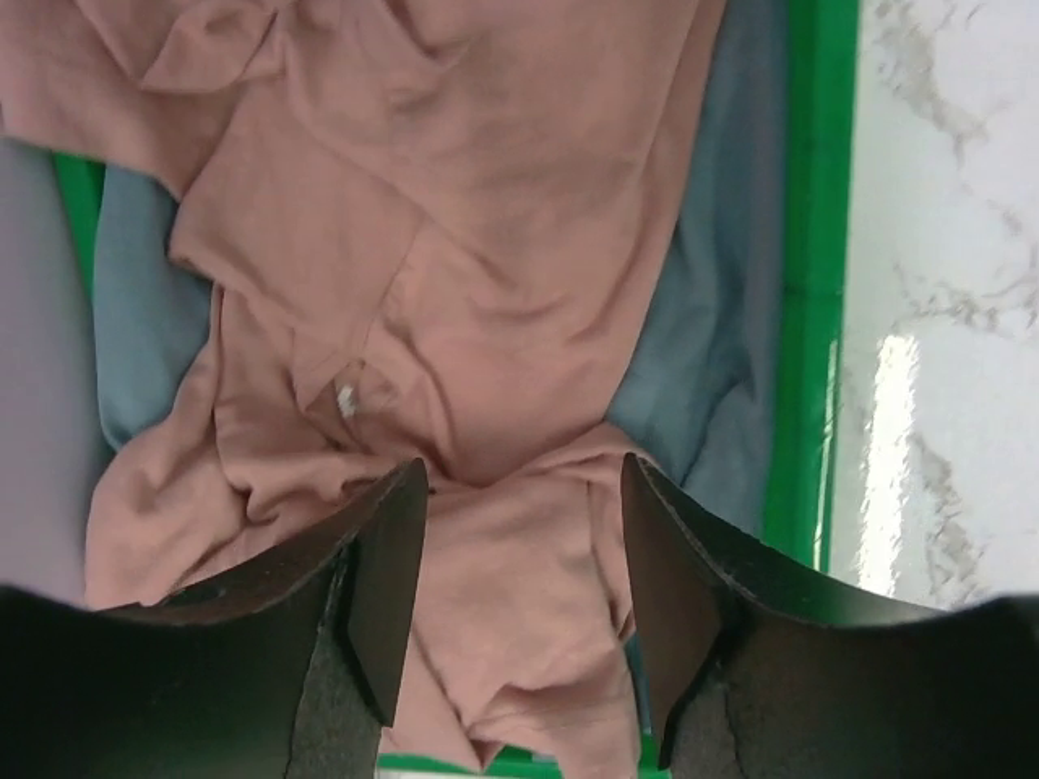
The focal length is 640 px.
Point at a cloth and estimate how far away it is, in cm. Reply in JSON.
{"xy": [150, 301], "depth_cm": 21.6}
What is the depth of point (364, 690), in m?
0.10
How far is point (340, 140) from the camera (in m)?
0.23
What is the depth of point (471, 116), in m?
0.22
